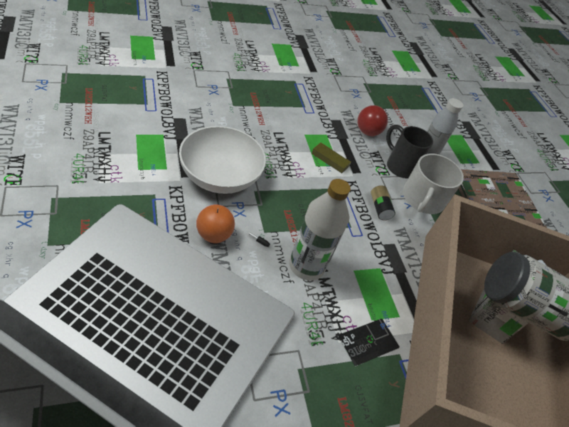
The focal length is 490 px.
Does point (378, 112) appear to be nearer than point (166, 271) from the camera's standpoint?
No

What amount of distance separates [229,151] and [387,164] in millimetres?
337

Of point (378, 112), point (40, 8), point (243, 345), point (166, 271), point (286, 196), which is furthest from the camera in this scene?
point (40, 8)

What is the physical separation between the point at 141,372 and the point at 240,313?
0.534 feet

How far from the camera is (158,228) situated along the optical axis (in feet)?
2.63

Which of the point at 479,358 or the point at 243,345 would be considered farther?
the point at 479,358

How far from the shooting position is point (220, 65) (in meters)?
1.15

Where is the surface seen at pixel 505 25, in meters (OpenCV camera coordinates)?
(0.728, -0.618, 1.611)

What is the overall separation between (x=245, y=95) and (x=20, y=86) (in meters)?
0.45

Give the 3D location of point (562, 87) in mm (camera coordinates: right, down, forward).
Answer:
(808, -364, 1417)

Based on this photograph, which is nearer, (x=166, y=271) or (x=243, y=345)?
(x=243, y=345)

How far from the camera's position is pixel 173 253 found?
777 mm

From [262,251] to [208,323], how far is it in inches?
6.61

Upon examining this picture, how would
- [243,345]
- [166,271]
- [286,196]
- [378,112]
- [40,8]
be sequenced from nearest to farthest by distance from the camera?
[243,345] < [166,271] < [286,196] < [378,112] < [40,8]

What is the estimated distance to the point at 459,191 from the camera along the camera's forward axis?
1030mm

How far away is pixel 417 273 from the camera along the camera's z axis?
0.87 meters

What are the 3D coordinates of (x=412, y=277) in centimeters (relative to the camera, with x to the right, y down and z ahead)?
(22.4, 11.2, 85.9)

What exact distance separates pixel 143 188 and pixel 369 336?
46.1 cm

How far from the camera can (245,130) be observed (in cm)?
101.9

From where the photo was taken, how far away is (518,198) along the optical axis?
1.03 metres

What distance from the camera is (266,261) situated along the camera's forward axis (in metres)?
0.82

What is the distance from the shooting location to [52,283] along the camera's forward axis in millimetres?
703

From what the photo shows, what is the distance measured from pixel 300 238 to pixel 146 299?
248mm
